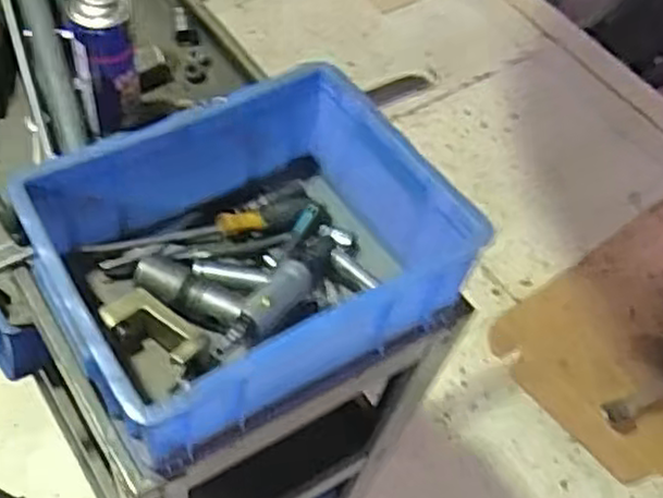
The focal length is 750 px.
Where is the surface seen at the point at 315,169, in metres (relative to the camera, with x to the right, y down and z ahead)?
(-0.021, -0.081, 0.808)

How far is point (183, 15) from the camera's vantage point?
951 millimetres

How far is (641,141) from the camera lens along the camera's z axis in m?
1.902

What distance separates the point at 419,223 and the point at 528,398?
3.063ft

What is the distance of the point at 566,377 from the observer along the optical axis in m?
1.546

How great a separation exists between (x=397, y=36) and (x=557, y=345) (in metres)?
0.919

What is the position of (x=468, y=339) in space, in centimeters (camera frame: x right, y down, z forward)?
(27.5, 19.2, 160.0)

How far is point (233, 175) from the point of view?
759 millimetres

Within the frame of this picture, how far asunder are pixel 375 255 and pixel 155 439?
299mm

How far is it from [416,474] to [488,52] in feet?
3.626

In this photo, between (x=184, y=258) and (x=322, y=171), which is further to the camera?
(x=322, y=171)

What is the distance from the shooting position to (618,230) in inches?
68.97

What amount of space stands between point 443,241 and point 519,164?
1.268 m

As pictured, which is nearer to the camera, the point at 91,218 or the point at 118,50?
the point at 91,218

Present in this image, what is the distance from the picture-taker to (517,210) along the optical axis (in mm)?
1794

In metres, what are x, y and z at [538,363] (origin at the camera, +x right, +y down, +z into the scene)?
(0.402, 0.233, 1.555)

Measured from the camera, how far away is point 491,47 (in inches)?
78.70

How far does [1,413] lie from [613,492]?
45.83 inches

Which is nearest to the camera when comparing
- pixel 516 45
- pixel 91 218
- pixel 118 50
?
pixel 91 218

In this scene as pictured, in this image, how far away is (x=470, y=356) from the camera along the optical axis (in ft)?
5.179

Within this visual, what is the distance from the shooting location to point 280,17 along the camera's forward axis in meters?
2.098

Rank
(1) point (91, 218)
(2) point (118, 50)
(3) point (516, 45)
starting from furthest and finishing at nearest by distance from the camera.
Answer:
(3) point (516, 45) > (2) point (118, 50) > (1) point (91, 218)
